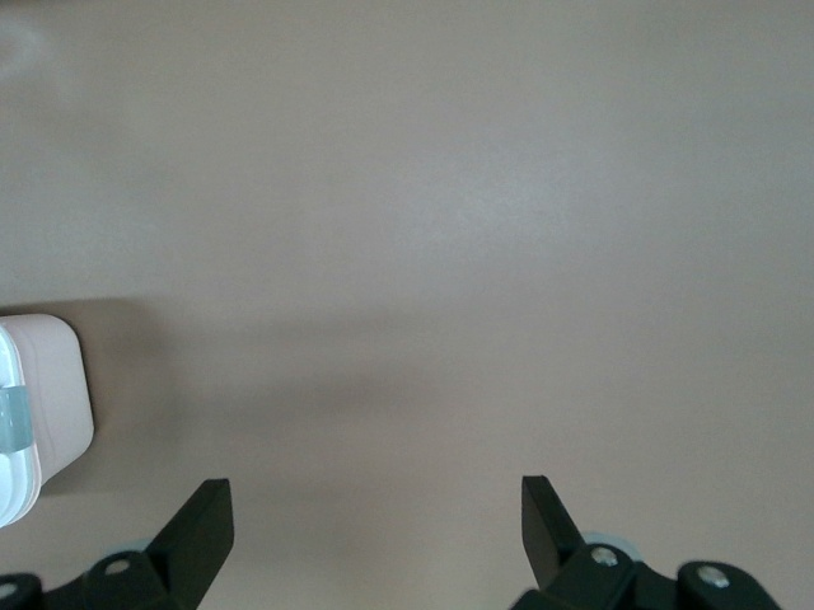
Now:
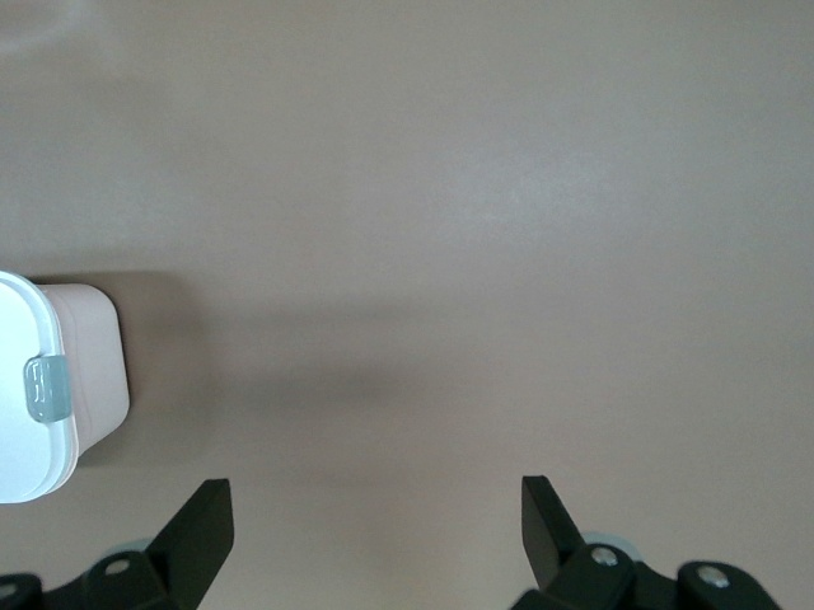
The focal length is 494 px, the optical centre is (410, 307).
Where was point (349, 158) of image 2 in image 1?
[302, 184]
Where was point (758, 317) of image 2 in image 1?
[690, 320]
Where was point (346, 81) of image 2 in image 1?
[297, 112]
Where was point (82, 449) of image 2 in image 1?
[45, 477]
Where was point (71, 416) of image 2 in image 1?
[33, 445]
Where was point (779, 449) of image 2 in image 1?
[715, 442]
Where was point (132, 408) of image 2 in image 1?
[97, 434]
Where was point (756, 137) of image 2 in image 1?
[677, 156]
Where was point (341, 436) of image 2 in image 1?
[305, 451]
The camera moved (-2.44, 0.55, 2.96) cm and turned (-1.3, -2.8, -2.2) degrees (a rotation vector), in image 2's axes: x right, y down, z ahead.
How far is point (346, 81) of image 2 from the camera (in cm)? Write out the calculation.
In image 1: (297, 112)
Lens distortion: small
With the camera's turn undone = (297, 112) rotated by (1.3, 2.8, 2.2) degrees = (329, 97)
Shift in x = 329 - 346 = -17 px
Pixels from centre = 329 - 410 = -81 px
Depth = (focal length * move right - pixels from centre * move ahead) / shift = (494 * (-2.44) - (-81) * 2.96) / (-17) = (-1205.36 - (-239.76)) / (-17) = -965.6 / (-17) = 56.8 cm
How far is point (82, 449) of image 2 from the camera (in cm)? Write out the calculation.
In image 1: (45, 477)
Lens distortion: small
With the camera's turn undone = (45, 477) rotated by (1.3, 2.8, 2.2) degrees = (78, 446)
Shift in x = 78 - 82 = -4 px, too small to triangulate
Estimated depth ≈ 54.1 cm
